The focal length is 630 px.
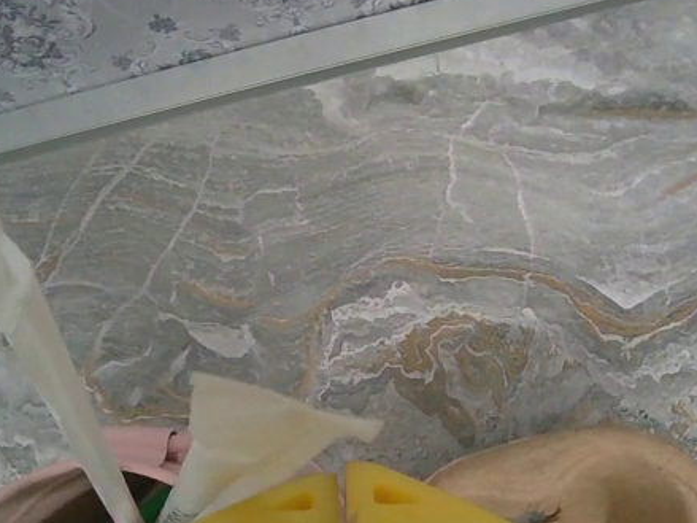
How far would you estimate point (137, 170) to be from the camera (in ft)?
0.91

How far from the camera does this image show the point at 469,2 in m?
0.28

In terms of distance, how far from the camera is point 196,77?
0.28 m

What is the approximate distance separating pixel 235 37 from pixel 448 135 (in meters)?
0.11

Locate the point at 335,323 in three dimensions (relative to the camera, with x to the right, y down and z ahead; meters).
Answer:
(-0.005, 0.025, 0.252)

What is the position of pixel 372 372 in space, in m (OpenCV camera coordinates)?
(0.009, 0.044, 0.247)

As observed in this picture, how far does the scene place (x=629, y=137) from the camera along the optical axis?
0.26m

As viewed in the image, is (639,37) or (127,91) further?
(127,91)

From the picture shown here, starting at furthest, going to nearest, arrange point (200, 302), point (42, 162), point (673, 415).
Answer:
point (42, 162), point (200, 302), point (673, 415)

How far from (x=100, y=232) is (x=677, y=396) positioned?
0.798ft

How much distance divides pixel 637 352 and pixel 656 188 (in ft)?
0.22

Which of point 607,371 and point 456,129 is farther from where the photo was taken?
point 456,129

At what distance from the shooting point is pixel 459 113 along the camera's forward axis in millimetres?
267

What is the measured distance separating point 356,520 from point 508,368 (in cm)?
17.9

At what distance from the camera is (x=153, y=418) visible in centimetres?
25.1

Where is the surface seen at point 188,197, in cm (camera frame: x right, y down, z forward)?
(-7.0, -2.8, 27.1)

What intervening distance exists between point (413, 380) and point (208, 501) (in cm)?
15.5

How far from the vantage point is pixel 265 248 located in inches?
10.33

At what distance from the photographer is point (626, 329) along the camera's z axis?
24.0cm

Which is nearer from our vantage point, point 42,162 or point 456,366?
point 456,366

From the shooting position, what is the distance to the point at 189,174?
274 millimetres

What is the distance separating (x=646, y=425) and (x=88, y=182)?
252mm

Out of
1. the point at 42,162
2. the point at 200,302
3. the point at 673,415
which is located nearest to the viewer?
the point at 673,415
